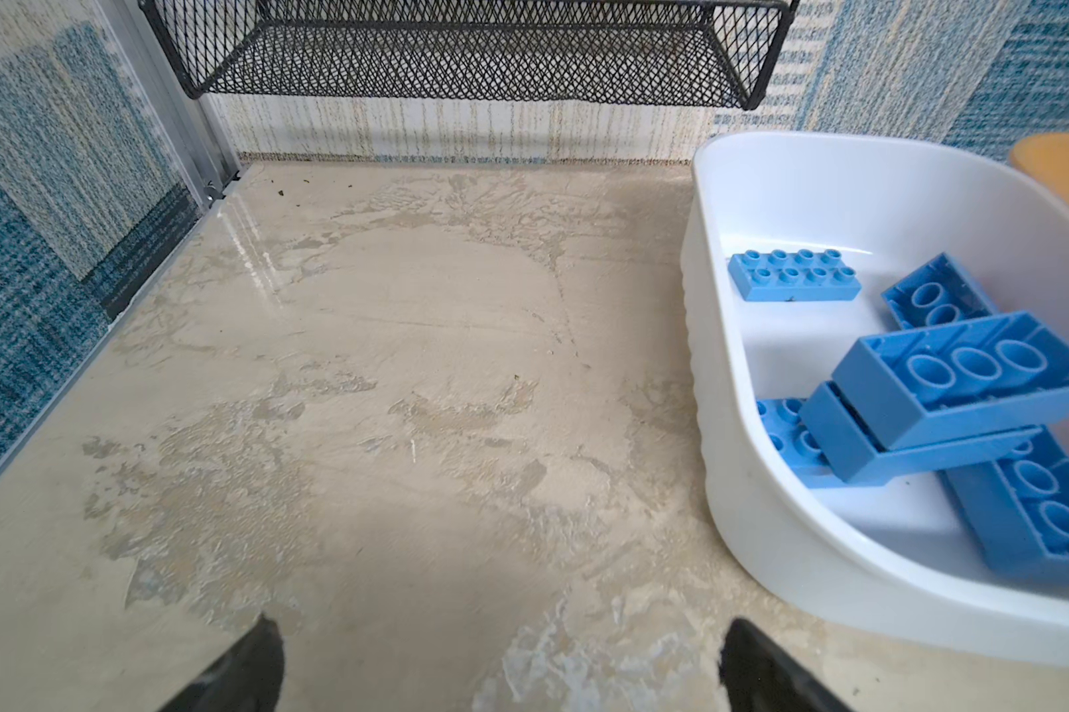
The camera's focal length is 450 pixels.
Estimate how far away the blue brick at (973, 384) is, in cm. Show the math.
Physical size ≈ 3.8 cm
Opposite edges: (962, 321), (982, 434)
Size in the image = √((982 − 962)² + (434 − 321)²) = 115 px
Distance = focal length × physical size / size in the image = 450 × 3.8 / 115 = 14.9 cm
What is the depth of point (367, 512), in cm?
18.8
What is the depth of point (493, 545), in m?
0.179
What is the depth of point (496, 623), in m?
0.162
